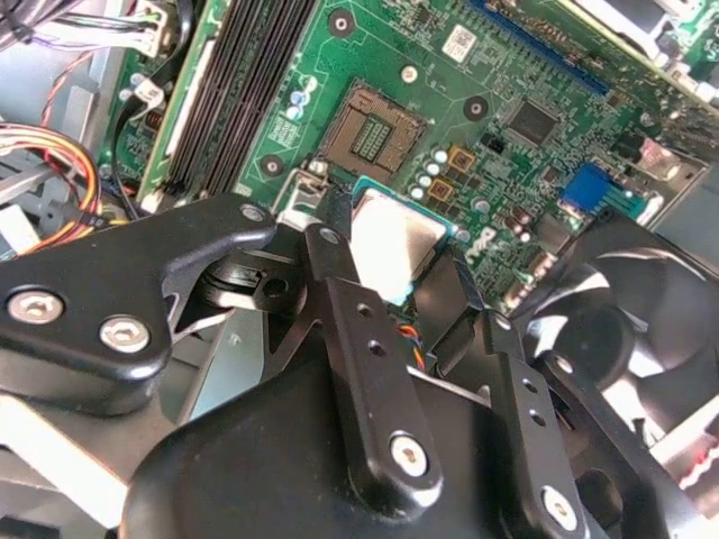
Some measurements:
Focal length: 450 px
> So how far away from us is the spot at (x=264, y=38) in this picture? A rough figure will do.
0.20 m
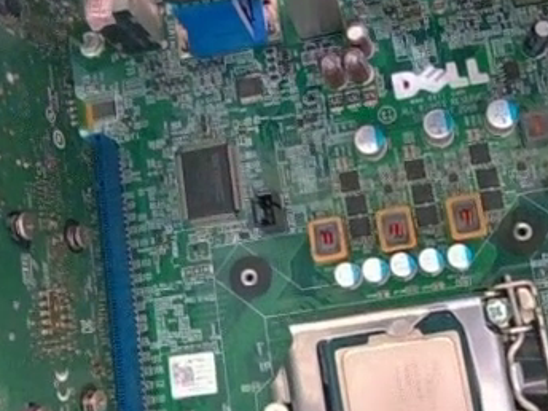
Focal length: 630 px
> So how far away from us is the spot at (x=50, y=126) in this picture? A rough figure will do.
0.17 m
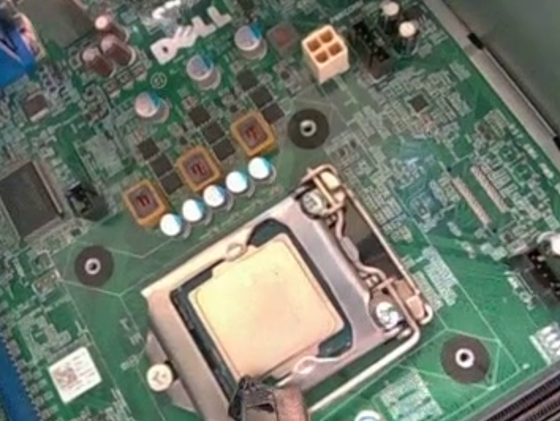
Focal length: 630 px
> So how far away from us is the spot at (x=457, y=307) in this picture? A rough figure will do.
0.18 m
